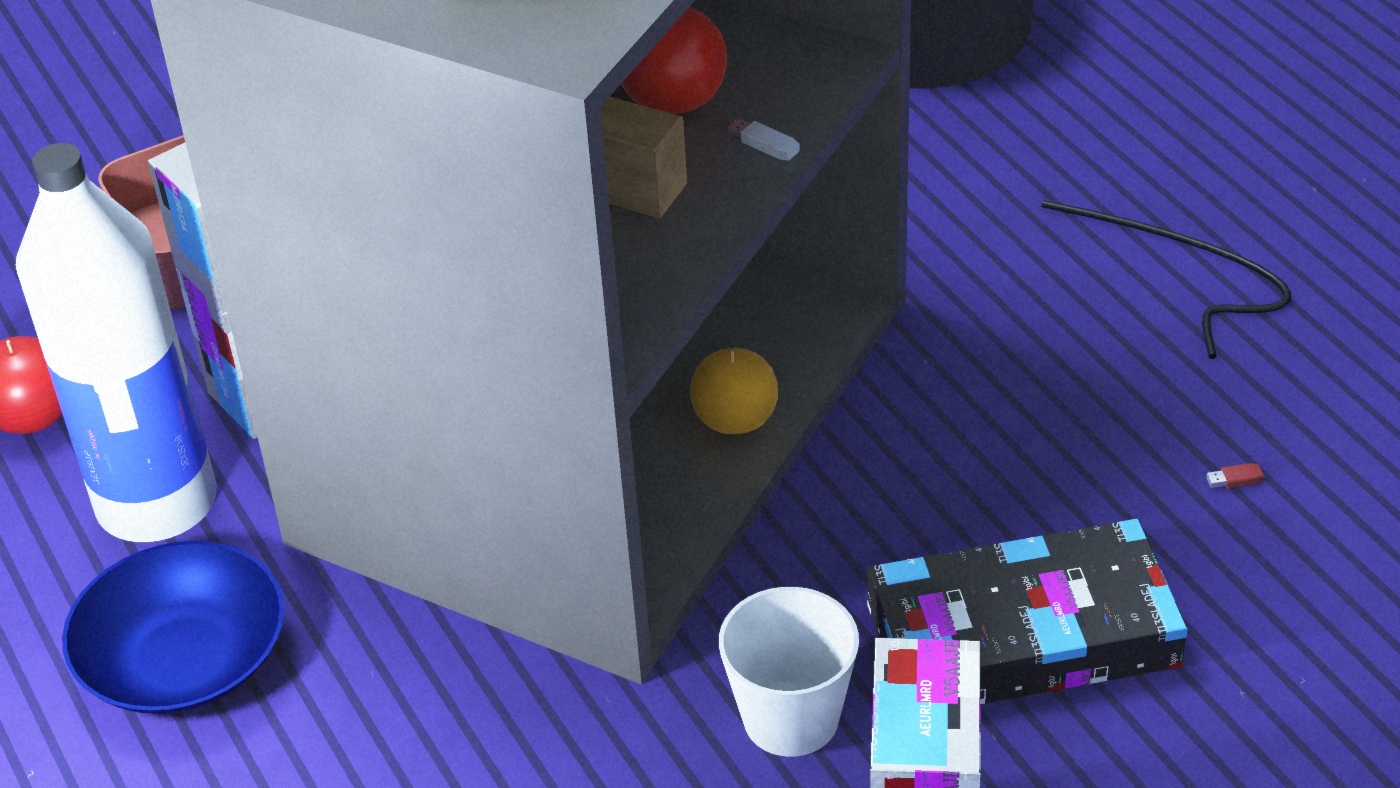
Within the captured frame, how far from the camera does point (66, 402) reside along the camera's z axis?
5.382 feet

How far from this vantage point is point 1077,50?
6.835 ft

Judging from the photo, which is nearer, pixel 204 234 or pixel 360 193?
pixel 360 193

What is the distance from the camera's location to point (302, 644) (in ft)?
5.404

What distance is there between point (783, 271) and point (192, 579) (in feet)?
1.671

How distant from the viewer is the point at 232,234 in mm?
1502

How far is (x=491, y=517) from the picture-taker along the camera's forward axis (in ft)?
5.140

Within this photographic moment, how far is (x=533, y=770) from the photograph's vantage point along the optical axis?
156.3 centimetres

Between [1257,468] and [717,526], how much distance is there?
38.2 centimetres

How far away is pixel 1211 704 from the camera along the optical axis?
5.170ft

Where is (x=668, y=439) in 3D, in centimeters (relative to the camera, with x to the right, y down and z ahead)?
(-2.3, 3.3, 175.0)

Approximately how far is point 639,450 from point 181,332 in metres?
0.391

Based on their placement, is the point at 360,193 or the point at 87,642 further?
the point at 87,642

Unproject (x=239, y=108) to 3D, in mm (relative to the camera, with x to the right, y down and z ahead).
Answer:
(-268, -166, 1418)

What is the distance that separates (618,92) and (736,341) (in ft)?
0.801

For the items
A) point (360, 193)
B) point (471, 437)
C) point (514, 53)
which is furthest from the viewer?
point (471, 437)

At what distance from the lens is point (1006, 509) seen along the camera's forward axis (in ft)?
5.598
